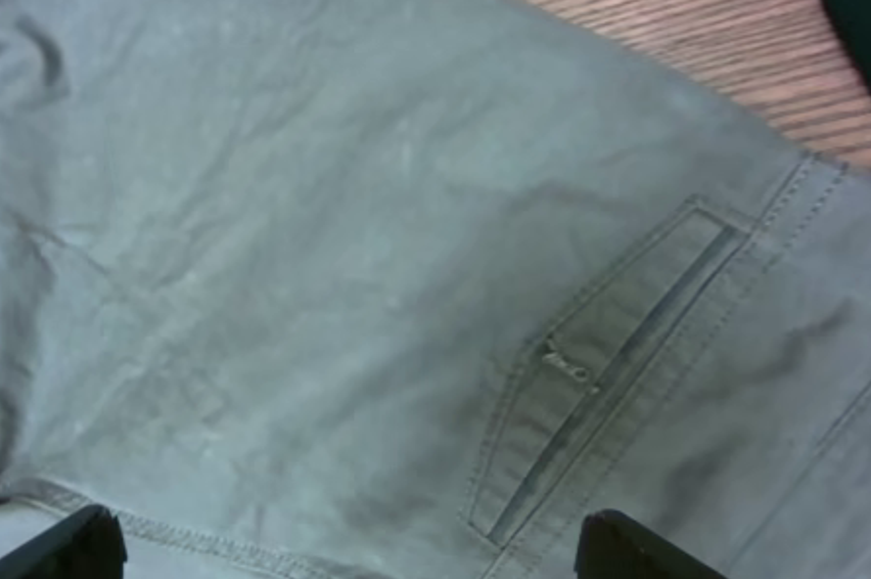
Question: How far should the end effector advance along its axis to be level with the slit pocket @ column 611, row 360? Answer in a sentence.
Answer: It's 11.6cm.

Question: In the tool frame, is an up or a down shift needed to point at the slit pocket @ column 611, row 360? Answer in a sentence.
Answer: It's down.

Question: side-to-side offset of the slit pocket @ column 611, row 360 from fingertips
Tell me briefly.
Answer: Maybe 8.8cm to the right.

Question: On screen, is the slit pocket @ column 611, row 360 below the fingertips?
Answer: No.

